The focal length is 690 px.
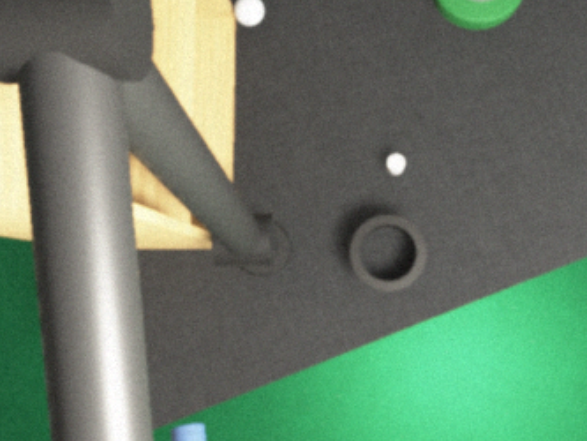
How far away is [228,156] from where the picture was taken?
0.983m

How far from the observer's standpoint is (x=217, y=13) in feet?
3.237

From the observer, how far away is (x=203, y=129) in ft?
3.249

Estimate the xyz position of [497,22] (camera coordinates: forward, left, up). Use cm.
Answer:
(95.7, -29.2, 28.3)

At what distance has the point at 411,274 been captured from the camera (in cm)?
90.3

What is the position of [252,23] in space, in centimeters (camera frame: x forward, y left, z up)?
(98.9, 5.9, 28.6)

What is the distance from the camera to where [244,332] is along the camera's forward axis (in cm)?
96.6

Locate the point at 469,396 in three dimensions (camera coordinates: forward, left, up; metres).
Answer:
(1.572, -0.405, -0.402)

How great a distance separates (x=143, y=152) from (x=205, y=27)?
0.614m

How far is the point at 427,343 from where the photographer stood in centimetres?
159.3

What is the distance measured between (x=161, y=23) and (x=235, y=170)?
0.916ft

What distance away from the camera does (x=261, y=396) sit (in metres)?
1.620

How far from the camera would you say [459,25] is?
973 millimetres

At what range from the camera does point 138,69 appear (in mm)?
327
